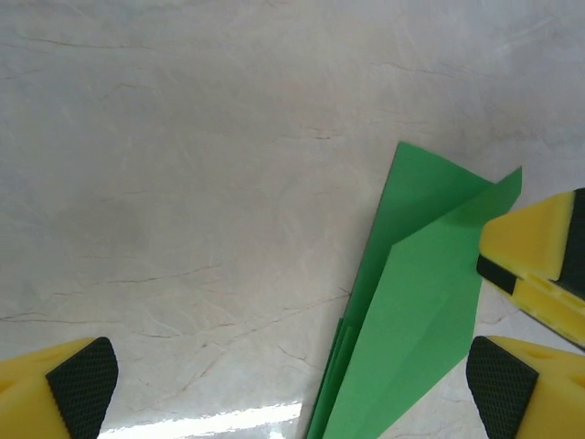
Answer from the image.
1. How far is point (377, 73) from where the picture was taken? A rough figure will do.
0.20 metres
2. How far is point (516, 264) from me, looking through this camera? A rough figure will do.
0.14 metres
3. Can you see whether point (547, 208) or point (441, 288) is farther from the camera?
Point (441, 288)
